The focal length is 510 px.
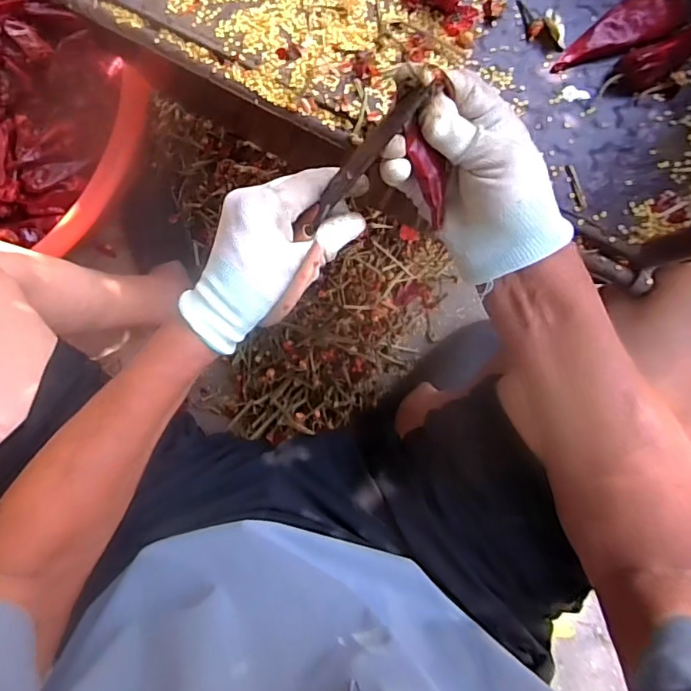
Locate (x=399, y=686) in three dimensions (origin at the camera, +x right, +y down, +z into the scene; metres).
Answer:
(0.020, 0.149, 0.266)

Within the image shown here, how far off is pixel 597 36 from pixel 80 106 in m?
0.563

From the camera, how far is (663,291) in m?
0.377

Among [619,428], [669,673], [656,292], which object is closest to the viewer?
[669,673]

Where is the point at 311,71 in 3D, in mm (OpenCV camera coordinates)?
(-27, -212, 365)

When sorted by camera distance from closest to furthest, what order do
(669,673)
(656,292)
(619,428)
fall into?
(669,673), (619,428), (656,292)

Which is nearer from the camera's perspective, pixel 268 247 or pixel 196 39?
pixel 268 247

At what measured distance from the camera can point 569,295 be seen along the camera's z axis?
32.0 centimetres

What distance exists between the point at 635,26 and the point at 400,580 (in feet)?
1.387

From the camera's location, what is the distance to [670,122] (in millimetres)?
377

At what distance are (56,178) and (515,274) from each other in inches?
21.86

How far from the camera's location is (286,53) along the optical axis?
363 mm

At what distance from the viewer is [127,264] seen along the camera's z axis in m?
0.769

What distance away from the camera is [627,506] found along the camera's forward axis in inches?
13.82

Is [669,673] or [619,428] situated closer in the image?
[669,673]

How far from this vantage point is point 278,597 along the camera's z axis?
34.4 centimetres

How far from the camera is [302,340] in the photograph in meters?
0.706

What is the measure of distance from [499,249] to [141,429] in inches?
9.80

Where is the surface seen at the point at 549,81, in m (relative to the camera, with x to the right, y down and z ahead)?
(0.148, -0.197, 0.376)

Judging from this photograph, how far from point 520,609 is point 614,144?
0.338m

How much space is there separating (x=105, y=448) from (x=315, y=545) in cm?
16.6

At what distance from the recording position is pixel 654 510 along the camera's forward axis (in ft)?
1.130
